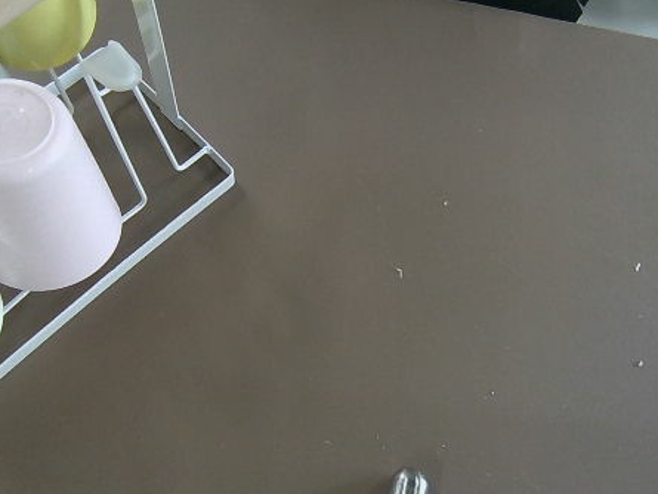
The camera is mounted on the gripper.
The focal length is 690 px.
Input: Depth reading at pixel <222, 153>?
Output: 48.6 cm
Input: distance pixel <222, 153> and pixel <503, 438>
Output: 27.0 cm
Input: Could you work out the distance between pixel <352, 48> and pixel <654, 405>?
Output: 33.6 cm
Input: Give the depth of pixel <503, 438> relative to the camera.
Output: 43.6 cm
